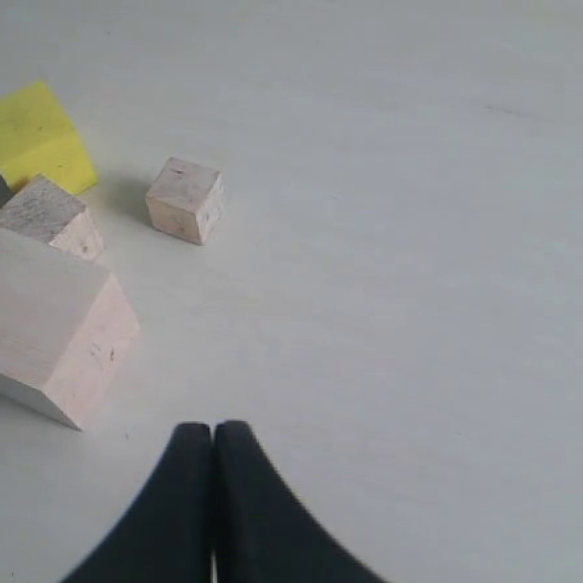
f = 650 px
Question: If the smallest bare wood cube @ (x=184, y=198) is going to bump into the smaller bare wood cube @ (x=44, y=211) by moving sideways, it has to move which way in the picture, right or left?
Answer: Left

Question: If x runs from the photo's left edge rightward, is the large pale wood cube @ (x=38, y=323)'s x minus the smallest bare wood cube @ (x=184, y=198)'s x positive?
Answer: No

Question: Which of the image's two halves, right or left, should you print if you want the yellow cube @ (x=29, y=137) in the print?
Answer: Left

